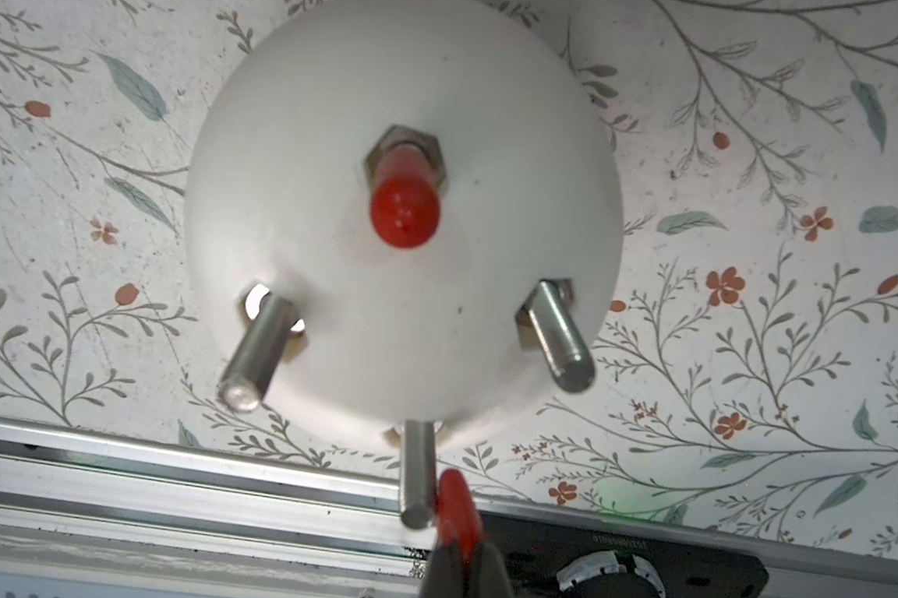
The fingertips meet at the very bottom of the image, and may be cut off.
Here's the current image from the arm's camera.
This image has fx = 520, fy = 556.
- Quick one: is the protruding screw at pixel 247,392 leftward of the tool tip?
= Yes
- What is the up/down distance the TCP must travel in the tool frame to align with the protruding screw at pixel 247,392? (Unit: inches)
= 1.4 up
